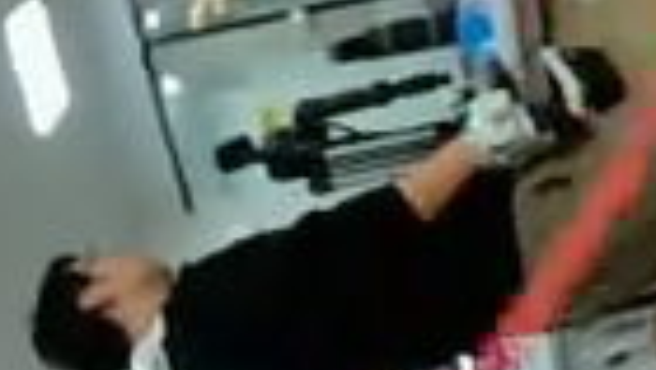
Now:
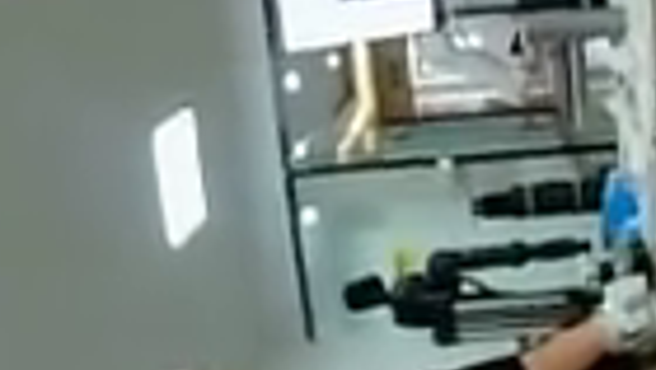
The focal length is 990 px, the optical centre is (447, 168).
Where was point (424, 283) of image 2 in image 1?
[292, 135]
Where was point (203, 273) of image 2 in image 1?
[73, 158]
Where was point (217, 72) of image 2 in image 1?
out of view
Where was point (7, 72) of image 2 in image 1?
out of view
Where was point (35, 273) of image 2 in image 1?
out of view
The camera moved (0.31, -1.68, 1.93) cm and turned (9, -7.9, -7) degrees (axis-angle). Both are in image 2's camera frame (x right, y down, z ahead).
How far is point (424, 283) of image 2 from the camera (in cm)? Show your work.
Match in image 1: (292, 135)
Lens distortion: small
Without the rotation = (292, 135) rotated by (-9, 7.9, 7) degrees = (425, 280)
Parallax in y = 280 − 283 = -3 px, too small to triangulate
Estimated depth ≈ 429.5 cm
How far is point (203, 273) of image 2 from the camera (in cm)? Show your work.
Match in image 1: (73, 158)
Lens distortion: too large to triangulate
Estimated depth ≈ 501.4 cm
